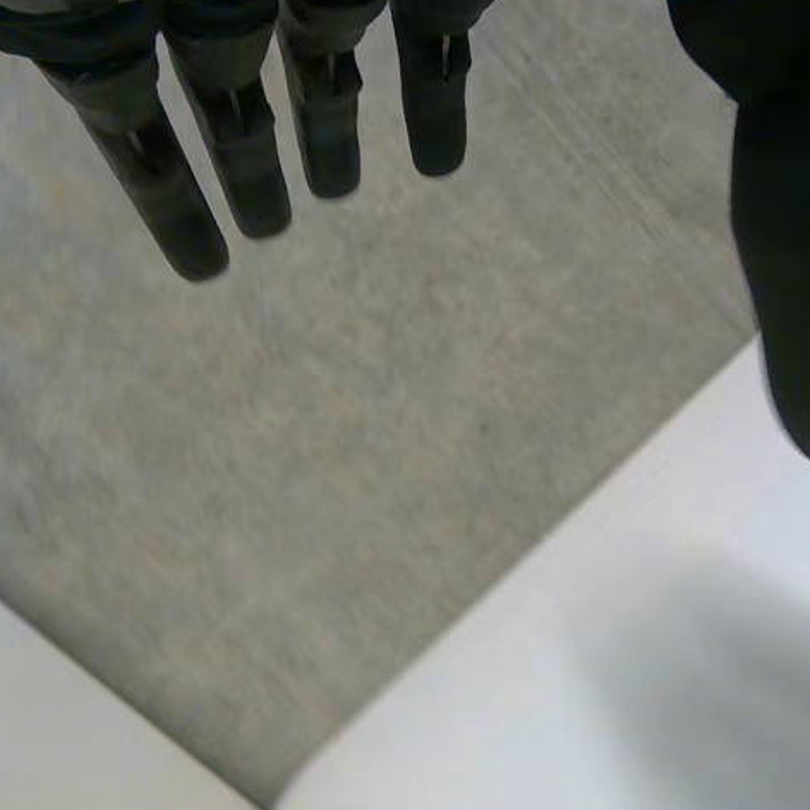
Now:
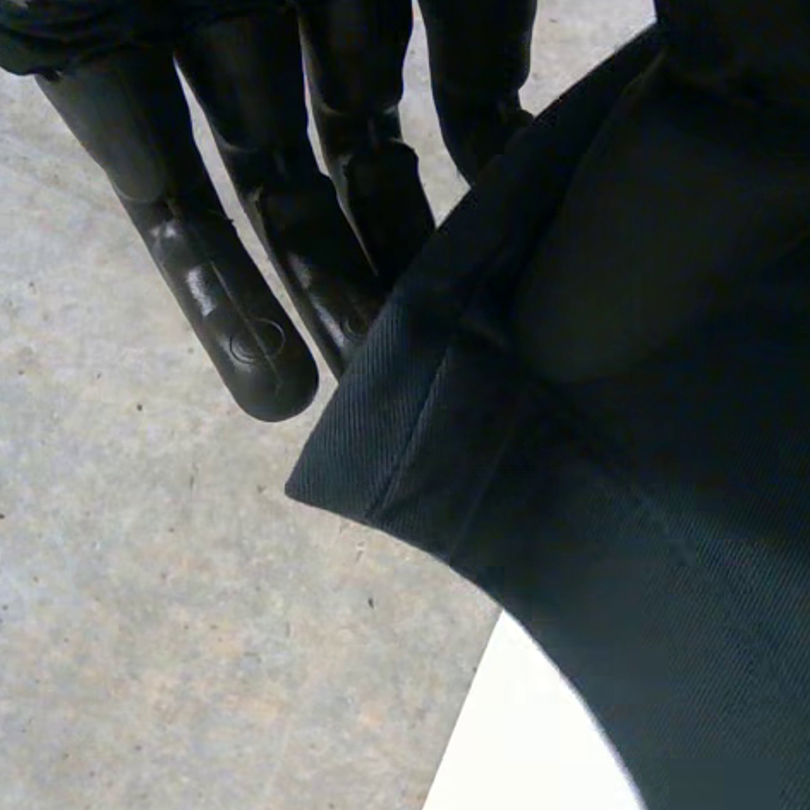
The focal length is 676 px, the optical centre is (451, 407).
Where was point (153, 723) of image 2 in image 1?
[251, 450]
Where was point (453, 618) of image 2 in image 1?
[550, 477]
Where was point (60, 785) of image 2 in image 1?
[155, 467]
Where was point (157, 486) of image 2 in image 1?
[337, 237]
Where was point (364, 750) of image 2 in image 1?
[422, 556]
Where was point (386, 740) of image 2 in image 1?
[445, 556]
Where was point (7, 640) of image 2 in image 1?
[154, 321]
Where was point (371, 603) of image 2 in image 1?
[484, 430]
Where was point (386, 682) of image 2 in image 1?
[467, 506]
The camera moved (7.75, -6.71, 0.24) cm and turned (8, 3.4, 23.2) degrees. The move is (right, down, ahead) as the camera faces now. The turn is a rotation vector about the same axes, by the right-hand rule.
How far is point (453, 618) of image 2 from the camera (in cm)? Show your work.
Same point in image 1: (550, 477)
Lens distortion: small
Corrected for the turn = (550, 477) rotated by (-8, -3.4, -23.2) degrees = (551, 533)
Shift in x = 551 - 453 = 98 px
Pixels from centre = 551 - 451 = 100 px
Depth = (focal length * move right - pixels from centre * move ahead) / shift = (676 * 7.75 - 100 * 0.24) / 98 = (5239 - 24) / 98 = 5215 / 98 = 53.2 cm
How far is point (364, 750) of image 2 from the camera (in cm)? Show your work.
Same point in image 1: (422, 556)
Lens distortion: small
Corrected for the turn = (422, 556) rotated by (-8, -3.4, -23.2) degrees = (464, 664)
Shift in x = 464 - 364 = 100 px
Pixels from centre = 464 - 451 = 13 px
Depth = (focal length * move right - pixels from centre * move ahead) / shift = (676 * 7.75 - 13 * 0.24) / 100 = (5239 - 3.12) / 100 = 5235.88 / 100 = 52.4 cm
